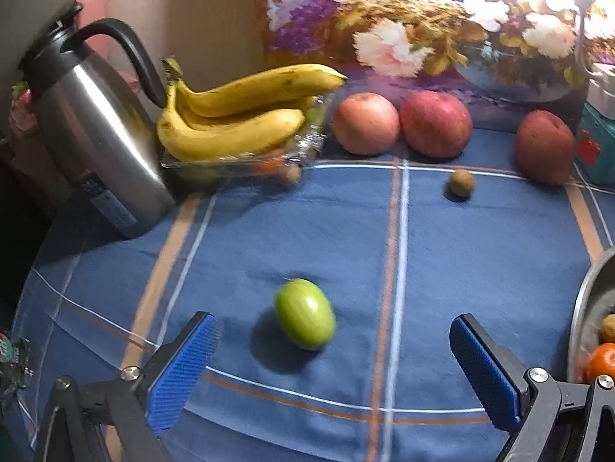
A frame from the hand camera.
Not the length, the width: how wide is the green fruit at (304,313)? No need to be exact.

About 4 cm, judging by the image.

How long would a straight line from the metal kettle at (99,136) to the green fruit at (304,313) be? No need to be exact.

My estimate is 25 cm.

